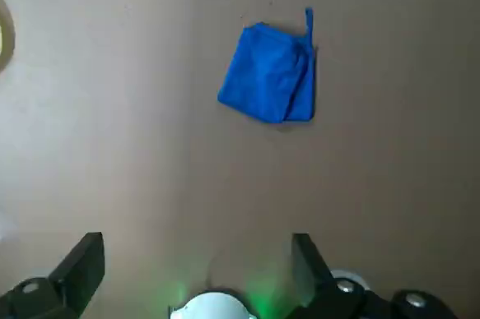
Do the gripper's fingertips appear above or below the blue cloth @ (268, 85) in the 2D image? Below
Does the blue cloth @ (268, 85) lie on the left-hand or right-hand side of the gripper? Right
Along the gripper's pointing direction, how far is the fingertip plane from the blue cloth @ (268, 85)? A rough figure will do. 0.39 m
